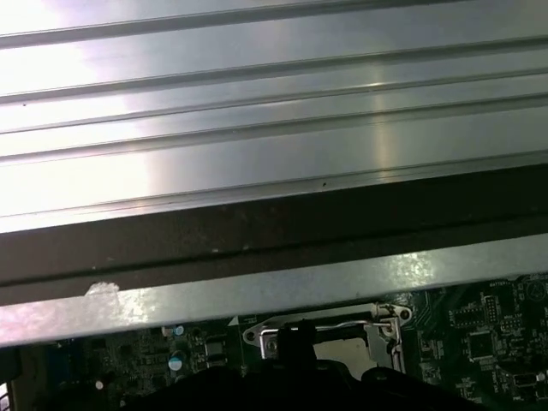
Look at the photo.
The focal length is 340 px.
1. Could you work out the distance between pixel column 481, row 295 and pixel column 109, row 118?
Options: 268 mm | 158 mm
268 mm
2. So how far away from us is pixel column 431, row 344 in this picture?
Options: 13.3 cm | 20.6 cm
20.6 cm
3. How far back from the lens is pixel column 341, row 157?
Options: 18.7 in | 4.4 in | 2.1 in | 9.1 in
9.1 in
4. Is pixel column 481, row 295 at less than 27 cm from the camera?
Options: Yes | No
Yes
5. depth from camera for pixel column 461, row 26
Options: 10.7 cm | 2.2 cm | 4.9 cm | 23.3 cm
23.3 cm
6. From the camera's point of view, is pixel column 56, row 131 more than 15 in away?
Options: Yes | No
No
